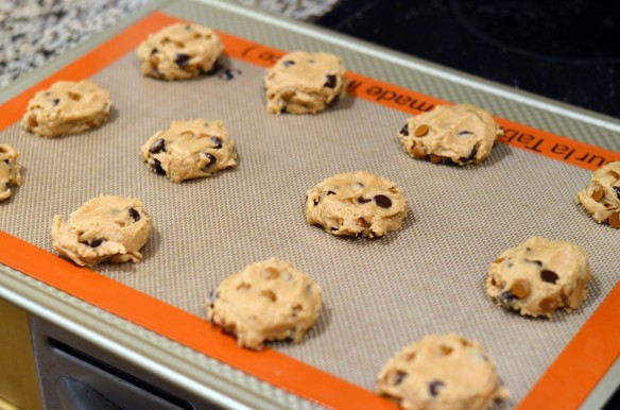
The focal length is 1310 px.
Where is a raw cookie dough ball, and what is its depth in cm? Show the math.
Pixel: (265, 304)
Opposite edges: (207, 310), (320, 297)
Apparent size = √((320 - 207)² + (310 - 297)²) = 114 px
Physical size ≈ 5.8 cm
Depth = focal length × physical size / apparent size = 1310 × 5.8 / 114 = 66.6 cm
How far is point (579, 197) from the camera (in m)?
0.773
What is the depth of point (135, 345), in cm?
66.3
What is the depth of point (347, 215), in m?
0.739
